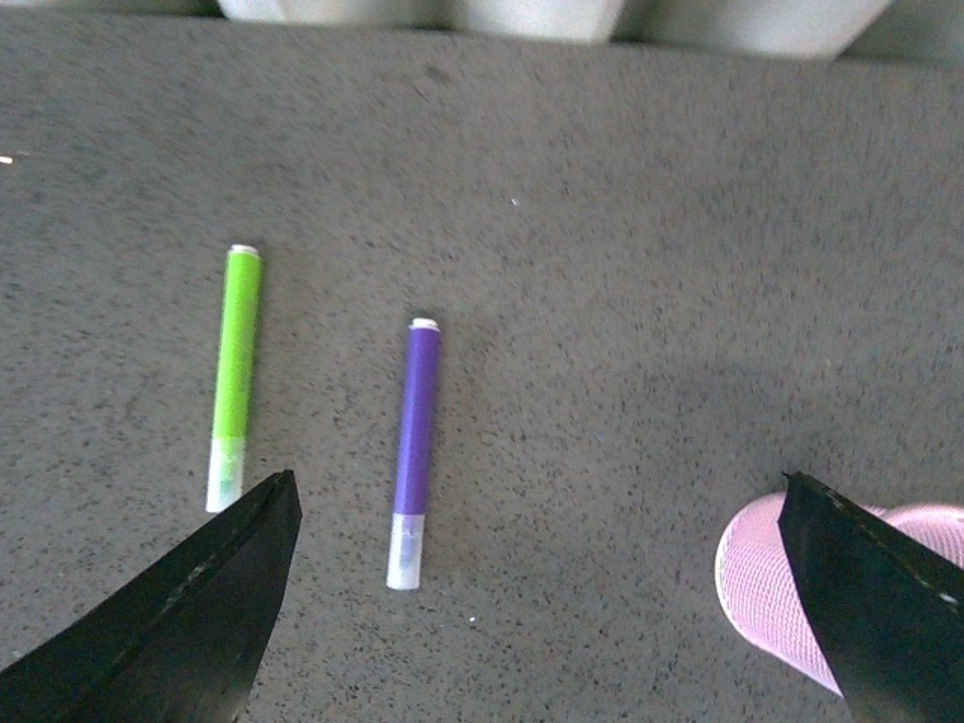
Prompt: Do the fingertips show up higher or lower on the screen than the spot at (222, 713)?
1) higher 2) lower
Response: 1

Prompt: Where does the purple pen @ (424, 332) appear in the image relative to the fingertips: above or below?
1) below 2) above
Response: 2

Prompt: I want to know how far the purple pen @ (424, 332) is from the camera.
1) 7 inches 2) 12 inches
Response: 2

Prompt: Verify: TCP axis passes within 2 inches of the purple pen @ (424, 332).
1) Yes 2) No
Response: 2

